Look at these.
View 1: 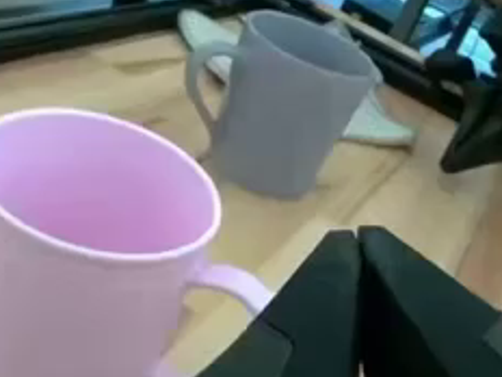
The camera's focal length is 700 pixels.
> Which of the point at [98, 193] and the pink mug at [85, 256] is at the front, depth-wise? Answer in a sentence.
I'd say the pink mug at [85, 256].
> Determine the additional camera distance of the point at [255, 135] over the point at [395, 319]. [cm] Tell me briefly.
About 35.1 cm.
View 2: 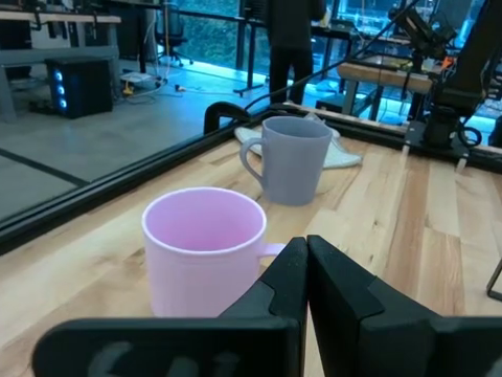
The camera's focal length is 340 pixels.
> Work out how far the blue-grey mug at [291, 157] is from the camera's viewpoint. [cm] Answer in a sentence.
The blue-grey mug at [291, 157] sits about 40.5 cm away.
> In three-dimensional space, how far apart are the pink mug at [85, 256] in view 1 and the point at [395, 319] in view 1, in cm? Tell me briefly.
About 14.3 cm.
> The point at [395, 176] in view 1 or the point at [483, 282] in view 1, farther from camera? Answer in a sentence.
The point at [395, 176] in view 1 is the farther one.
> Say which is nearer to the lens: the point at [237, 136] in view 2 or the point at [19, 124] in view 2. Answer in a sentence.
The point at [237, 136] in view 2 is the nearer one.
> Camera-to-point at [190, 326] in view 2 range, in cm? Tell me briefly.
About 3.6 cm from the camera.
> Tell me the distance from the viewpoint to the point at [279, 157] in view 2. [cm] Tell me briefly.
Around 41.1 cm.
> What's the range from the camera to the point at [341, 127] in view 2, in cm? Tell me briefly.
74.2 cm or so.
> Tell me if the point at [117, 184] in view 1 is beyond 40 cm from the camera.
No.
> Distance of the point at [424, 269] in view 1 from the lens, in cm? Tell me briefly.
Around 8.8 cm.
